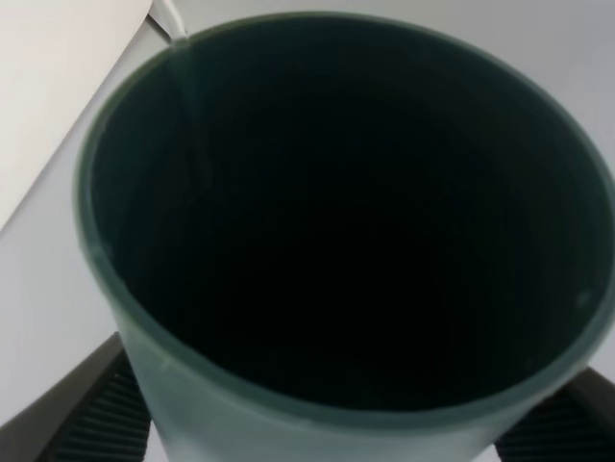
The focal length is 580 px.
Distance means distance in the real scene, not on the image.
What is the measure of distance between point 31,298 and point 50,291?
11 mm

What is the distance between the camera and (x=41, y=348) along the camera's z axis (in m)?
0.352

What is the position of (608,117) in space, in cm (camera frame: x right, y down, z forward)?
(12.3, -4.7, 23.7)

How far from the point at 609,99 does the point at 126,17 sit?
0.198m

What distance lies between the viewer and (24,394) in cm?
35.3

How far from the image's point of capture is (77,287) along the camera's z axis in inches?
13.64

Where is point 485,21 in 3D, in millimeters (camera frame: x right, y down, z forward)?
(78, -92, 253)

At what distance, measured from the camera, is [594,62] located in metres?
0.241

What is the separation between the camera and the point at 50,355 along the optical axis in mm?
351

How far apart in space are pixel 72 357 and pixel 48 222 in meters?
0.090

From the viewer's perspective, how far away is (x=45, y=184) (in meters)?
0.280

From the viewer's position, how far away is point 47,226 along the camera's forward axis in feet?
1.005

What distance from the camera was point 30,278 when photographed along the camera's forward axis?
0.328 meters

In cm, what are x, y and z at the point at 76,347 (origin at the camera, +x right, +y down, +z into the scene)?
(-13.6, 6.7, 34.7)

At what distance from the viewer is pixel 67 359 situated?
1.141 feet

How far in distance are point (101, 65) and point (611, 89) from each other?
0.211 meters

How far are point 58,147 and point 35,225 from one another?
2.11 inches
